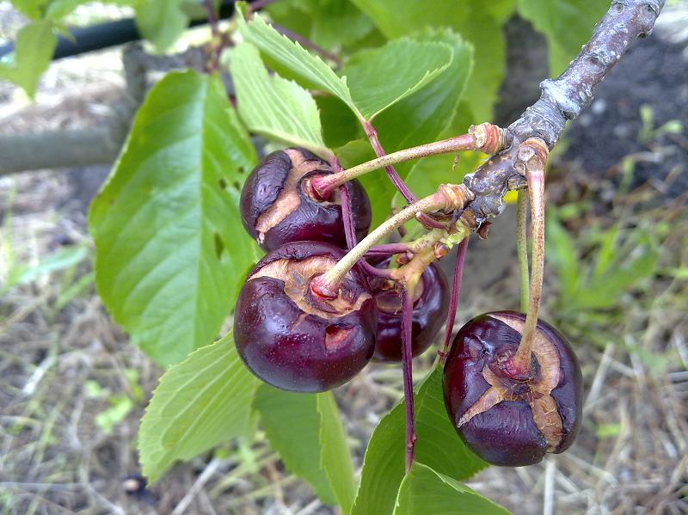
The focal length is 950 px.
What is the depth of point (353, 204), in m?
0.169
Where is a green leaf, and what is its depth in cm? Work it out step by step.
Position in the image: (174, 218)
Opposite edges: (158, 360), (192, 71)
Apparent size = √((192 − 158)² + (360 − 71)²) = 291 px
Real size ≈ 7.1 cm
Depth = focal length × real size ÷ apparent size = 950 × 7.1 ÷ 291 = 23.2 cm
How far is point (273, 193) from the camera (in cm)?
16.9
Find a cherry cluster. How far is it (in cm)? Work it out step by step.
Position in the image: (373, 318)
Opposite edges: (242, 217), (574, 437)
Apparent size = √((574 − 242)² + (437 − 217)²) = 398 px
Real size ≈ 6.7 cm
Depth = focal length × real size ÷ apparent size = 950 × 6.7 ÷ 398 = 16.0 cm
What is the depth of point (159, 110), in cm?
23.5
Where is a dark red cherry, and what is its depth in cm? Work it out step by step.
Position in the image: (509, 399)
Opposite edges: (473, 318), (547, 452)
Apparent size = √((547 − 473)² + (452 − 318)²) = 153 px
Real size ≈ 2.6 cm
Depth = focal length × real size ÷ apparent size = 950 × 2.6 ÷ 153 = 16.1 cm
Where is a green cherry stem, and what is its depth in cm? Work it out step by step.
Position in the image: (537, 258)
Opposite edges: (526, 375), (538, 139)
Apparent size = √((538 − 526)² + (375 − 139)²) = 236 px
Real size ≈ 3.7 cm
Depth = focal length × real size ÷ apparent size = 950 × 3.7 ÷ 236 = 14.9 cm
